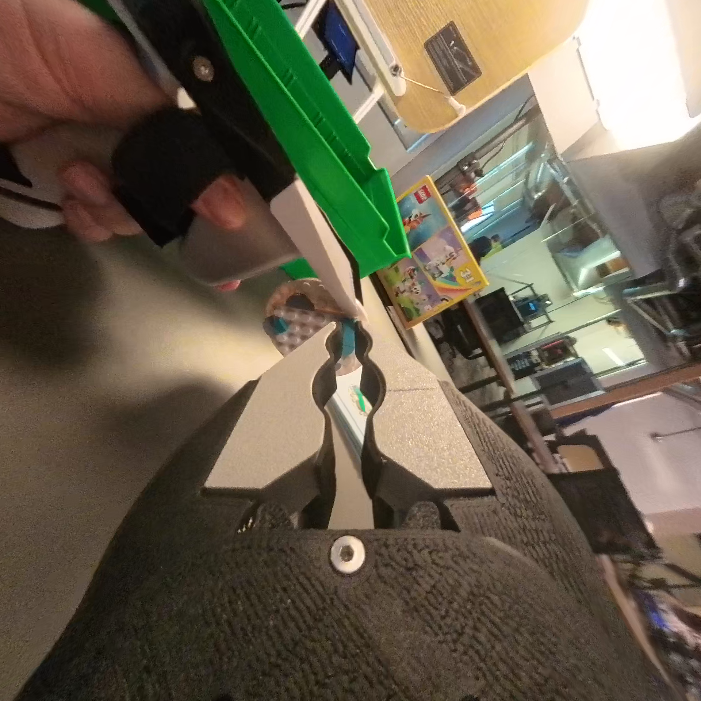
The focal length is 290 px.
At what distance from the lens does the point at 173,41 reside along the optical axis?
81 mm

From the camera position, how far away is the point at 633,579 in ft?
12.724

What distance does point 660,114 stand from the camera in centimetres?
35.7

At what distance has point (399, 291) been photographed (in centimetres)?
49.4

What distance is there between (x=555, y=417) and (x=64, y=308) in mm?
5520

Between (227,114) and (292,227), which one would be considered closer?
(227,114)

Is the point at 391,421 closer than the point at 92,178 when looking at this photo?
Yes

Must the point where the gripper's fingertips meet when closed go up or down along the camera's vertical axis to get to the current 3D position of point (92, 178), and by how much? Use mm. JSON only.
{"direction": "up", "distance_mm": 47}

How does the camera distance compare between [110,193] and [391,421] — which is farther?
[110,193]

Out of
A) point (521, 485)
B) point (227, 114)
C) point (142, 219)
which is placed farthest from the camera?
point (142, 219)

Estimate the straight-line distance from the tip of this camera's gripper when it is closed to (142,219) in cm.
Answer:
9.6

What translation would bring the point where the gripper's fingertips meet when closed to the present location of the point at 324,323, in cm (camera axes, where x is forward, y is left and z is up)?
(-0.1, 1.3, 0.1)

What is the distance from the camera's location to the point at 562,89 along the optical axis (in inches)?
20.62

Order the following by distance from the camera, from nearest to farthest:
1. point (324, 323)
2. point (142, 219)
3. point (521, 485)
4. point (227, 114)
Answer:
point (521, 485), point (227, 114), point (142, 219), point (324, 323)

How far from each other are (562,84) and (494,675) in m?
0.790

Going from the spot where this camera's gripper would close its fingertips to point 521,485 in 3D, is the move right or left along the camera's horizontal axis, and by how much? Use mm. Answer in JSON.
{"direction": "right", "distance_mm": 38}

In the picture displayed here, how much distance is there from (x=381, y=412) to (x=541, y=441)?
8.952ft

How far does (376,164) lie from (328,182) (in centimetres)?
490.3

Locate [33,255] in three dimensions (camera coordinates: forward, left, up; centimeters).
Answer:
(12.6, 13.6, 4.0)

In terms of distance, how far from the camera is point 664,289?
3.737m

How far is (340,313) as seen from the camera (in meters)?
0.149

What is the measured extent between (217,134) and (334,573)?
0.124m

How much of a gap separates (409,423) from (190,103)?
132 mm

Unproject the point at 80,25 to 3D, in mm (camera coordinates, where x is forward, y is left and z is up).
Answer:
(79, 73, 87)

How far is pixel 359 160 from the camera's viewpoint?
376 mm

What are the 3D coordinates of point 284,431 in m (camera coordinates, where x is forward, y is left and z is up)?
(0.078, 0.018, -0.021)

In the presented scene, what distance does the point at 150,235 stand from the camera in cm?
11.7
